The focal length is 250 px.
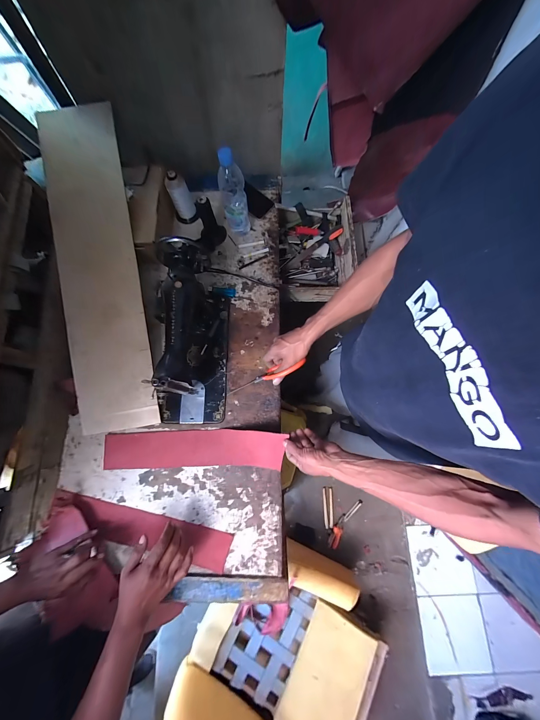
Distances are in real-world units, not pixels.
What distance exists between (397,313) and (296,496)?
1.230 m

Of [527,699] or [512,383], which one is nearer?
[512,383]

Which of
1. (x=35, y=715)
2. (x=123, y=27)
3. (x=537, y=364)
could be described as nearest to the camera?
(x=537, y=364)

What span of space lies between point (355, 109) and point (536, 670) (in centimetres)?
229.6

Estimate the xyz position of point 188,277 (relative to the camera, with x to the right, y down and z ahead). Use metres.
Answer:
(-0.192, -0.194, 0.575)

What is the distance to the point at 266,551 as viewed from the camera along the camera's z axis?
0.587 metres

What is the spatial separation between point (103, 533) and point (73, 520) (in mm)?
111

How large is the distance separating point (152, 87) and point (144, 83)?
0.019 metres

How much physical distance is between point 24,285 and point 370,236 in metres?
1.570

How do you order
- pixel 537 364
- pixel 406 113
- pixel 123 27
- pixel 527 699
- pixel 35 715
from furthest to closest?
pixel 527 699
pixel 406 113
pixel 123 27
pixel 35 715
pixel 537 364

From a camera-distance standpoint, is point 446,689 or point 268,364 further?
point 446,689

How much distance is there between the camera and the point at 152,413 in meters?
0.652

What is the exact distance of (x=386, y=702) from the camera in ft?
3.488

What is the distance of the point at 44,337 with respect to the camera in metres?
0.729

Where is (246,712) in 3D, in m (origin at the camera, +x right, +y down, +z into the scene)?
(-0.092, 1.405, 0.978)

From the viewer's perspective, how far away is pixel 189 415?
661 millimetres

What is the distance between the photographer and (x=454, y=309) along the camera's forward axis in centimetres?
21.3

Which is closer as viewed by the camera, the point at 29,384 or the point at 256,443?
the point at 256,443

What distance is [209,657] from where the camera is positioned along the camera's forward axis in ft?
3.409

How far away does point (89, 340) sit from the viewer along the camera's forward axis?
2.165 feet

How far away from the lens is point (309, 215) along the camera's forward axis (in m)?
0.854

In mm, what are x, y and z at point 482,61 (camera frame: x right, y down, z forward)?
(532, -747, 614)

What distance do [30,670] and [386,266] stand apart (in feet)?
3.467
